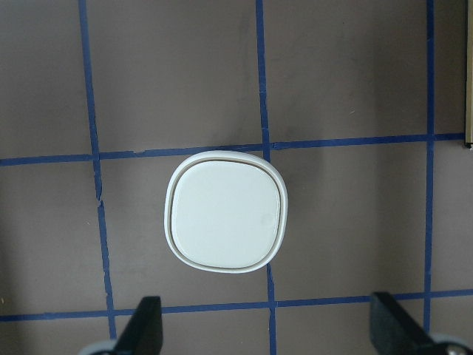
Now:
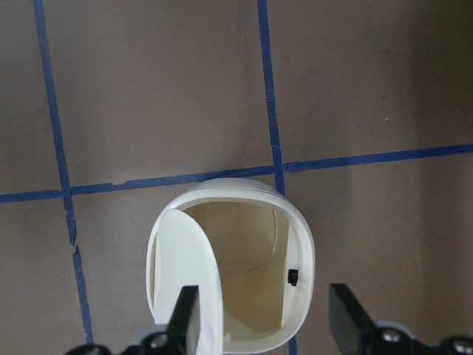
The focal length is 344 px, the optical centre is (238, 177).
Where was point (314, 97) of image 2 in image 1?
[297, 92]
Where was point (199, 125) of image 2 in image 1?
[205, 108]
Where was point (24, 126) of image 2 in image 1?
[65, 102]
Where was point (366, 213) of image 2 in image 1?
[333, 185]
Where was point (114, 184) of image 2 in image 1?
[134, 152]
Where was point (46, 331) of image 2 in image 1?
[72, 269]
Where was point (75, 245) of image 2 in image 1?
[100, 200]
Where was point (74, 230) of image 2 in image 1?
[100, 187]
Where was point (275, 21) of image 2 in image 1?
[269, 30]
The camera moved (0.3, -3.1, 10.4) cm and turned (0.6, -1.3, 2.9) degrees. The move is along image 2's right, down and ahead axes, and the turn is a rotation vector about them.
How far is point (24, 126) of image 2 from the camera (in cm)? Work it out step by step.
Match in image 1: (65, 102)
Lens distortion: small
Corrected for the turn = (65, 102) rotated by (-0.6, 1.3, -2.9) degrees = (72, 115)
Parallax in x = 72 - 24 = 48 px
Pixels from centre = 72 - 238 = -166 px
Depth = (focal length · move right - pixels from centre · move ahead) / parallax = (344 · 0.3 - (-166) · 10.4) / 48 = (103.2 - (-1726.4)) / 48 = 1829.6 / 48 = 38.1 cm
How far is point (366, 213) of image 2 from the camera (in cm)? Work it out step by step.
Match in image 1: (333, 185)
Lens distortion: small
Corrected for the turn = (333, 185) rotated by (-0.6, 1.3, -2.9) degrees = (342, 184)
Parallax in y = 184 - 213 = -29 px
Pixels from centre = 184 - 177 = 7 px
Depth = (focal length · move down - pixels from centre · move ahead) / parallax = (344 · (-3.1) - 7 · 10.4) / (-29) = (-1066.4 - 72.8) / (-29) = -1139.2 / (-29) = 39.3 cm
